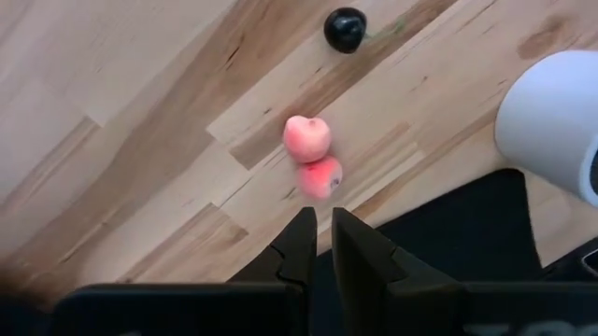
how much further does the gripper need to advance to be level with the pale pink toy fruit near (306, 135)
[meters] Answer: About 0.093 meters
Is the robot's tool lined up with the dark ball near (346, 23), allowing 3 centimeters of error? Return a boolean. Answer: False
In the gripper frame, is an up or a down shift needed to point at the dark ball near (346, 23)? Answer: Up
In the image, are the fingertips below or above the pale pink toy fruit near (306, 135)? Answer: Below
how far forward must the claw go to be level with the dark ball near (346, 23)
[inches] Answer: About 3.7 inches
